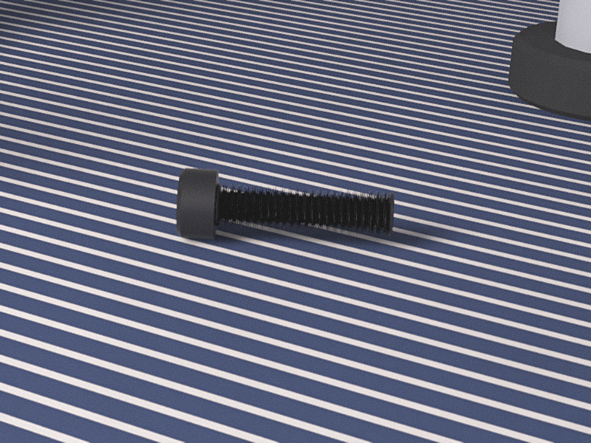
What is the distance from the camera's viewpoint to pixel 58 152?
708 mm

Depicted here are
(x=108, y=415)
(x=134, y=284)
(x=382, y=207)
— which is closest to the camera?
(x=108, y=415)

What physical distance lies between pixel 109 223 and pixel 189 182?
50mm

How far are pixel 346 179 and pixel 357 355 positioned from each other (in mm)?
193

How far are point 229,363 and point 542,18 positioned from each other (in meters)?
0.623

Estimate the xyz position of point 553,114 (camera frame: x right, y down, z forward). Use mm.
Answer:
(153, -63, 815)

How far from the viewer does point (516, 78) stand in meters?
0.837

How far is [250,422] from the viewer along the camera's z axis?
46.3 cm

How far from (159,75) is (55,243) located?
0.895ft

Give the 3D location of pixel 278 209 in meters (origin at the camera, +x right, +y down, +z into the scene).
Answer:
(-0.007, -0.005, 0.602)

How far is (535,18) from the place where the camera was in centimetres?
104.8

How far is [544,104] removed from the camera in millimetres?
816

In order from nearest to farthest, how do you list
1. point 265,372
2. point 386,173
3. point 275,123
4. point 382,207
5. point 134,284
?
point 265,372
point 134,284
point 382,207
point 386,173
point 275,123

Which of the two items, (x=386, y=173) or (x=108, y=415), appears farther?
(x=386, y=173)

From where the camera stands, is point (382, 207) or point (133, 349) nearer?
point (133, 349)

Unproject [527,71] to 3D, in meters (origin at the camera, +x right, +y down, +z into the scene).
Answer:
(0.139, -0.090, 0.824)

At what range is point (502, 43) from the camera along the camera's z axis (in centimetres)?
97.0

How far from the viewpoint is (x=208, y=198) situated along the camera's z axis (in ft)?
1.941

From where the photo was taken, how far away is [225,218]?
23.77 inches

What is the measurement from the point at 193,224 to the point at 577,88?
0.992ft

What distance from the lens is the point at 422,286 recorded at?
575 mm

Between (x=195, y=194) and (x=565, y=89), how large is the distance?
29.9cm
